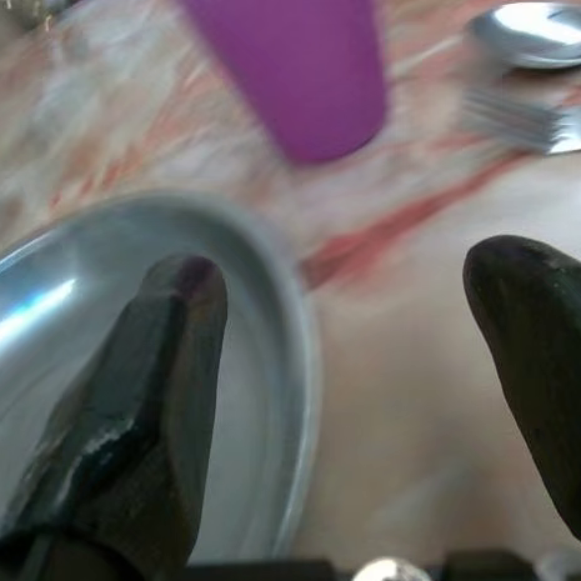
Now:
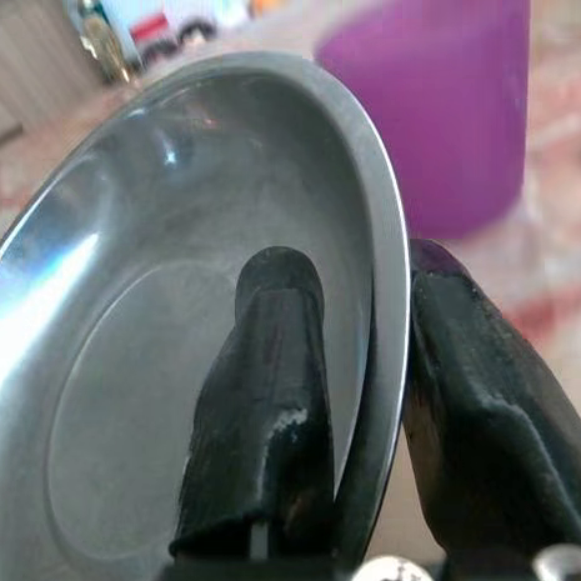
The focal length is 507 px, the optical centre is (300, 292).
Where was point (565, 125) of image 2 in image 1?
[440, 44]
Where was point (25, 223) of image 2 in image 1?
out of view
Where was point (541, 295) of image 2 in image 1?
[395, 208]
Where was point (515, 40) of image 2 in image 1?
out of view
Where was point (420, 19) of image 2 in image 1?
out of view
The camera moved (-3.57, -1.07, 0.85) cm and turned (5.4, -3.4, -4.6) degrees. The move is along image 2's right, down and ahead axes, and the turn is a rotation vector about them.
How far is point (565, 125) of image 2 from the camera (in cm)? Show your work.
In image 1: (440, 44)
Lens distortion: small
Corrected for the turn = (440, 44) rotated by (-5.4, 3.4, 4.6) degrees = (484, 109)
Parallax in x = 484 - 565 = -81 px
Pixels from centre = 484 - 300 = 184 px
Depth = (focal length * move right - pixels from centre * move ahead) / parallax = (507 * (-3.57) - 184 * 0.85) / (-81) = (-1809.99 - 156.4) / (-81) = -1966.39 / (-81) = 24.3 cm
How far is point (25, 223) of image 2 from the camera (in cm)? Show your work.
In image 1: out of view, so can't triangulate
Estimated depth ~ 19.3 cm
